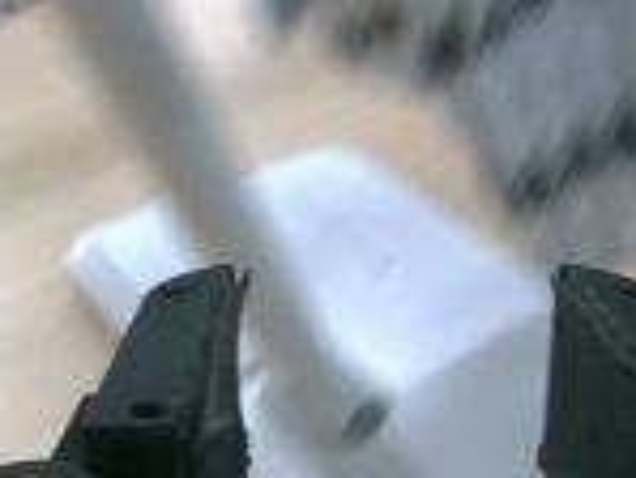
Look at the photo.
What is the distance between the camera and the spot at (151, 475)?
Its depth is about 0.070 meters.
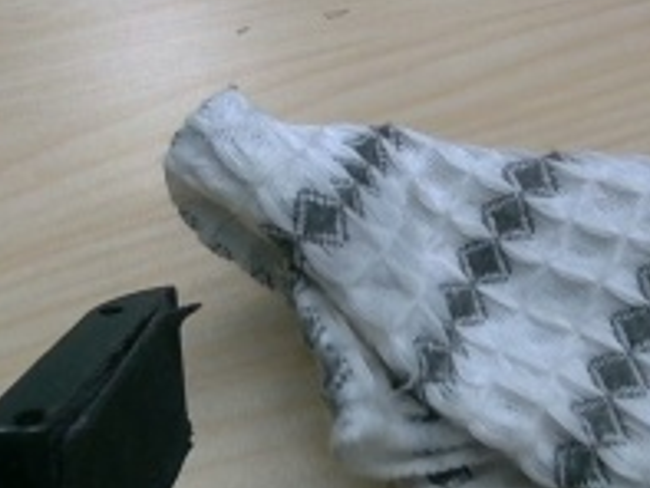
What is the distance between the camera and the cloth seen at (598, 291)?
Its depth is about 0.140 meters.
